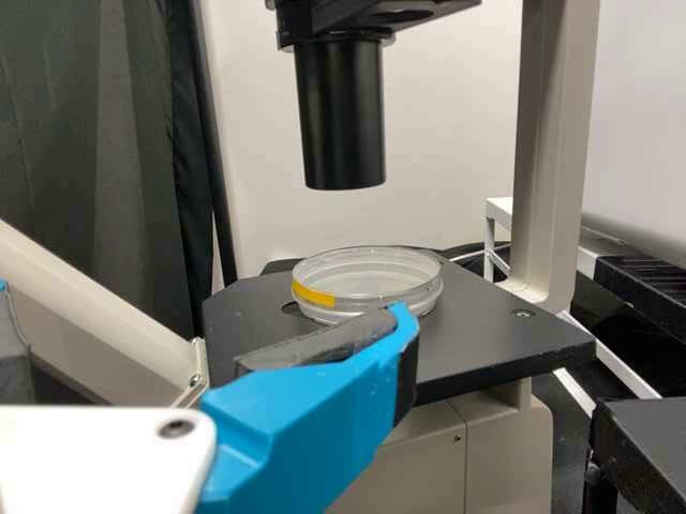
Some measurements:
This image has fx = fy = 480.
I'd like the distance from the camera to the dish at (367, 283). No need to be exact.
10 inches.
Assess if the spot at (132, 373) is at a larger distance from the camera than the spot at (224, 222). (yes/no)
No.
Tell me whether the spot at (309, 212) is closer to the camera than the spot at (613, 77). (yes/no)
No.
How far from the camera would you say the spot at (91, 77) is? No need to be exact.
28 inches.
